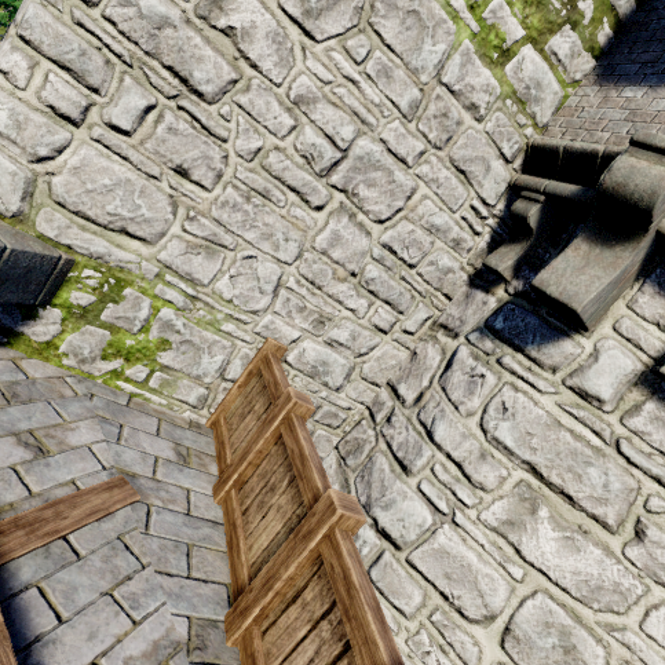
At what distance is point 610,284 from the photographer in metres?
3.54

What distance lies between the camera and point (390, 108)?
157 inches

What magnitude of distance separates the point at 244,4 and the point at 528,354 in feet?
12.5

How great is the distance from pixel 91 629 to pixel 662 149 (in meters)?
4.88

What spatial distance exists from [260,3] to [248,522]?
4.08 m

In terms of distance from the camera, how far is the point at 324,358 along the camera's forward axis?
501cm

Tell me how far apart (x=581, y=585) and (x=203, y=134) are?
5076 millimetres

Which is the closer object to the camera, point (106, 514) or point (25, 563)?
point (25, 563)

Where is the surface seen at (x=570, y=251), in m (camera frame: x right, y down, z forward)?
(2.06, -0.71, 3.78)

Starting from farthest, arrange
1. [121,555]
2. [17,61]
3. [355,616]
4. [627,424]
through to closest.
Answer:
[627,424] → [17,61] → [121,555] → [355,616]

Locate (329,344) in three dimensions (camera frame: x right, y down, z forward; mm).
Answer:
(-28, 132, 4948)

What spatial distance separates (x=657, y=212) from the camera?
10.7 feet

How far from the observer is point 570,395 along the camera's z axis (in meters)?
3.94

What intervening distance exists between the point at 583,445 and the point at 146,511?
368 centimetres

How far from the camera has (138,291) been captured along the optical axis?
13.3 ft

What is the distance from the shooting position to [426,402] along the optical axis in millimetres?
4795

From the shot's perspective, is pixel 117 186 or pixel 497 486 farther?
pixel 497 486

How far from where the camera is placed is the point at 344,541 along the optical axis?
2.68m

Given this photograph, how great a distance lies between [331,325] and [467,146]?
2315 mm

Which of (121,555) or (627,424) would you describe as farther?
(627,424)

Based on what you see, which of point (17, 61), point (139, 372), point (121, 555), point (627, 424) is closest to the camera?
point (121, 555)

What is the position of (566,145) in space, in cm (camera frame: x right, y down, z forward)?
(222, -178, 411)

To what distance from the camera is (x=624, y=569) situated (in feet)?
12.5
